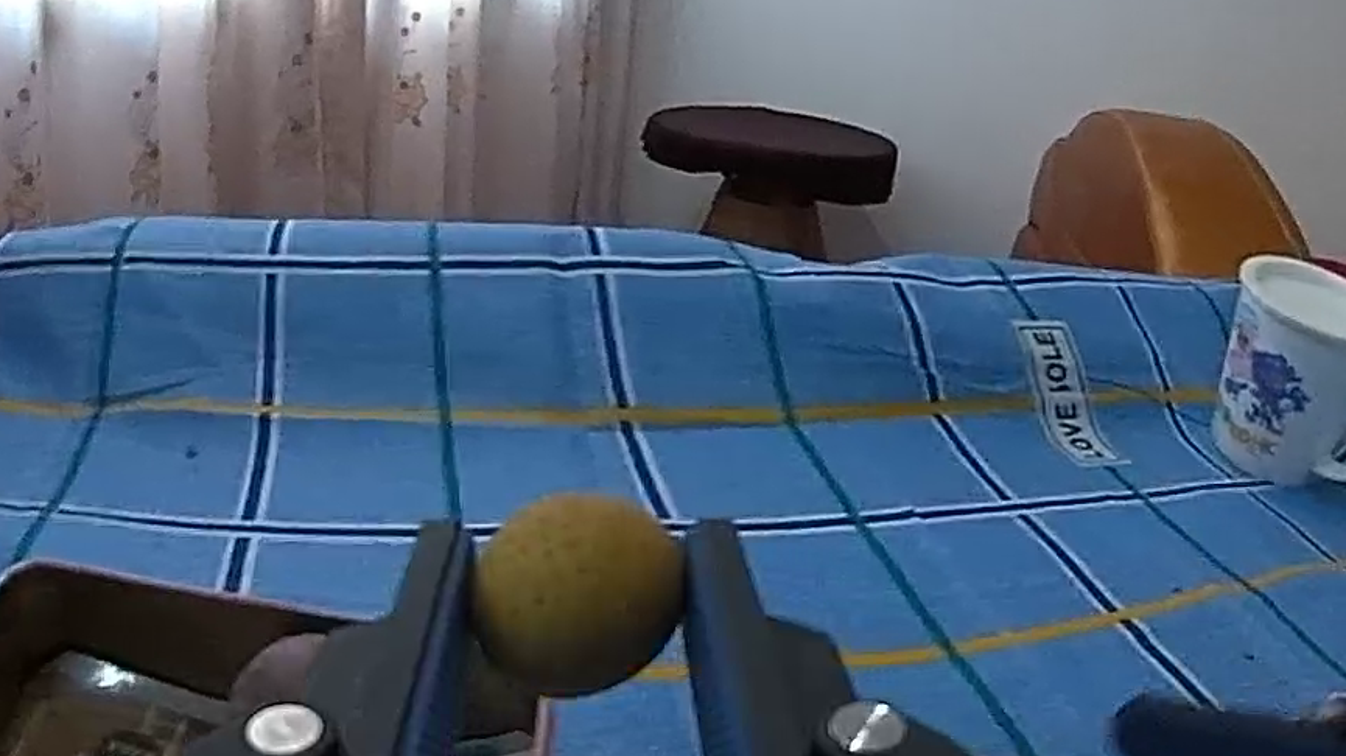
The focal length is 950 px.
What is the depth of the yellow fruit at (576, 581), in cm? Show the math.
Real span ≈ 2.4 cm
Opposite edges: (573, 493), (582, 695)
Apparent span = √((582 - 573)² + (695 - 493)²) = 202 px
Depth = focal length · real span / apparent span = 950 · 2.4 / 202 = 11.3 cm
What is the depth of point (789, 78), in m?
2.507
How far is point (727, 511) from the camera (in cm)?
36.1
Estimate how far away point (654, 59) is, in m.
2.617
